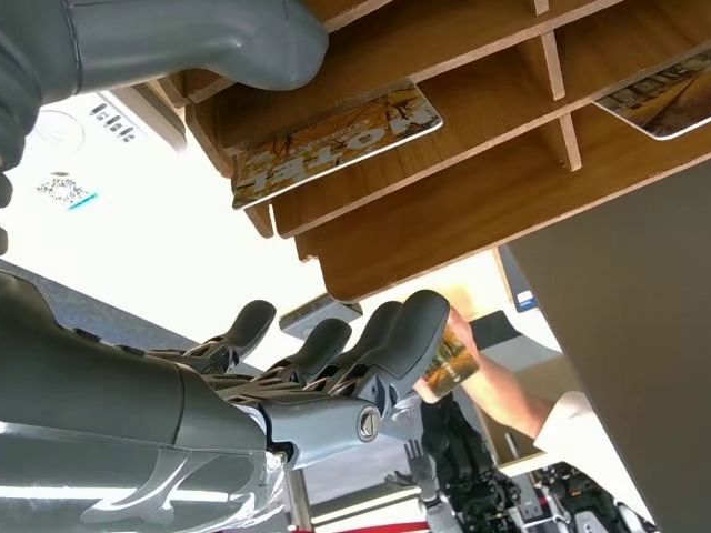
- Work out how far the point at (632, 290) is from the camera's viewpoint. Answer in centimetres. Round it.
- Depth: 28 cm.
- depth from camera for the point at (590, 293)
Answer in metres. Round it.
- It's about 0.29 m away.
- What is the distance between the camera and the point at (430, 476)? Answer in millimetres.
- Roughly 1841 mm.
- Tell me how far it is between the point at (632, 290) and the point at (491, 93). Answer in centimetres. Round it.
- 18 cm
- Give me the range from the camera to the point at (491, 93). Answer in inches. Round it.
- About 6 in from the camera.
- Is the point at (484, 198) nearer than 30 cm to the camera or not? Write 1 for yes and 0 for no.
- 1
